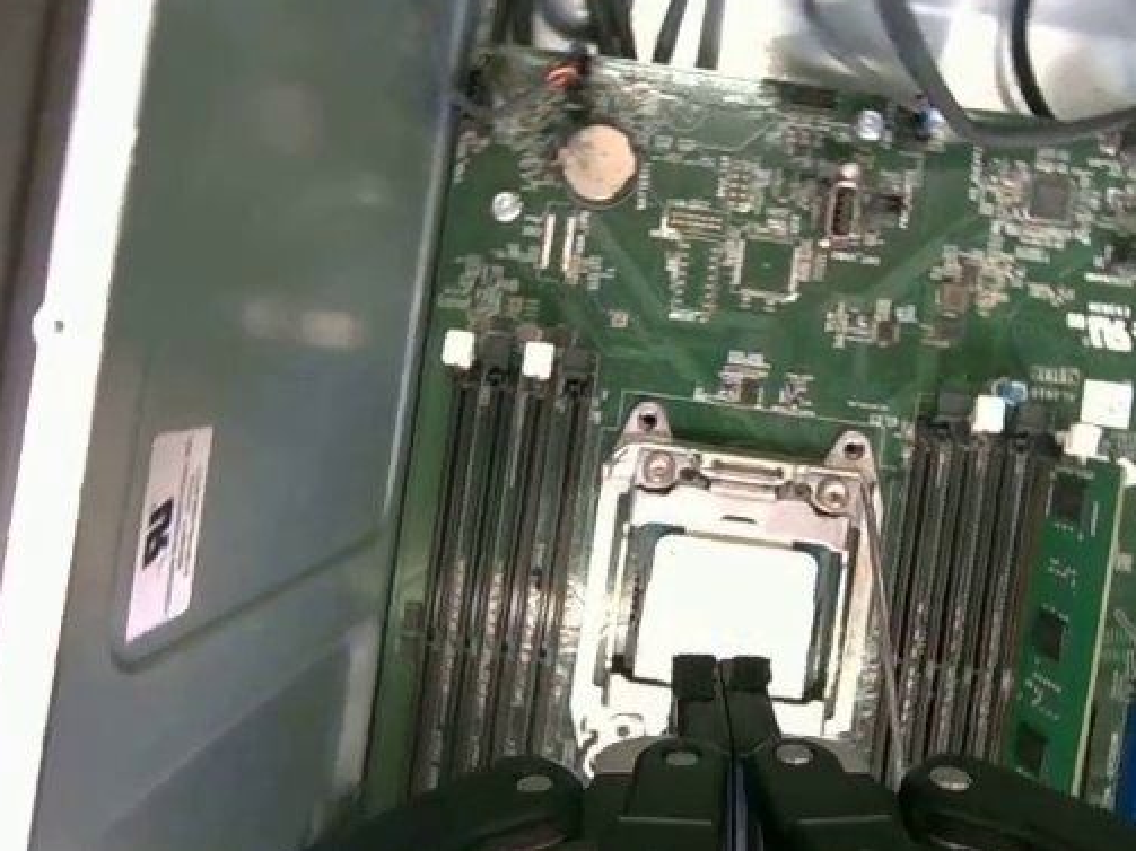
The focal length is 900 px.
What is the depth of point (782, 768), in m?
0.11
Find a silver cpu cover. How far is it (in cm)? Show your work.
Pixel: (728, 554)
Edges: (587, 575), (867, 613)
Size in pixels = √((867 - 587)² + (613 - 575)²) = 283 px
Real size ≈ 7.6 cm
Distance = focal length · real size / size in pixels = 900 · 7.6 / 283 = 24.2 cm
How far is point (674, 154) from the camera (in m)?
0.24
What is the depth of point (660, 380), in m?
0.24
